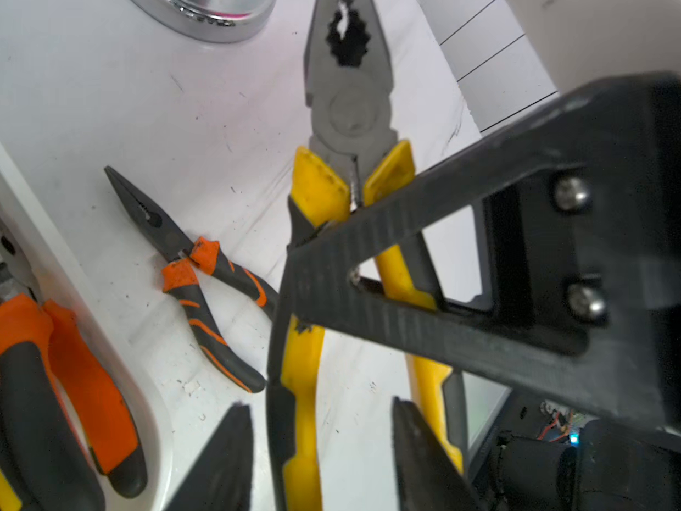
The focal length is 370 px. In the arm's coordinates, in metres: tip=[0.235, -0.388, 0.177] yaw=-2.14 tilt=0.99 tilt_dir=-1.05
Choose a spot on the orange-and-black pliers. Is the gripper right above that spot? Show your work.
Orange-and-black pliers: at (186, 253)
Where the gripper would land: (158, 386)
Offset right in the picture ≈ 0.004 m
Offset up in the picture ≈ 0.073 m
Picture right, in the arm's axes = (cos(yaw), sin(yaw)) = (cos(-2.14), sin(-2.14)) = (-0.539, -0.842)
Picture up, in the arm's axes = (-sin(yaw), cos(yaw)) = (0.842, -0.539)
Move = offset right × picture right + offset up × picture up = 0.004 × (-0.539, -0.842) + 0.073 × (0.842, -0.539) = (0.059, -0.043) m
Goal = tip + move = (0.235, -0.388) + (0.059, -0.043) = (0.294, -0.431) m
Distance to move = √(0.059² + (-0.043)²) = 0.073 m
Lined up (within 0.02 m)? 0.073 ≥ 0.02, so no
